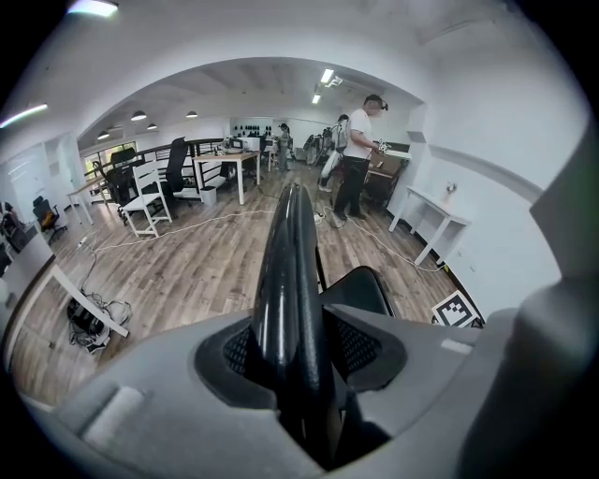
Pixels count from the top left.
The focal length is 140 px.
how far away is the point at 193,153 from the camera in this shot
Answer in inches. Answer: roughly 71.5 inches
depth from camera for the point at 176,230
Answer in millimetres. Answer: roughly 1491 millimetres
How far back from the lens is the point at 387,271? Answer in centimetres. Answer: roughly 135.8 centimetres
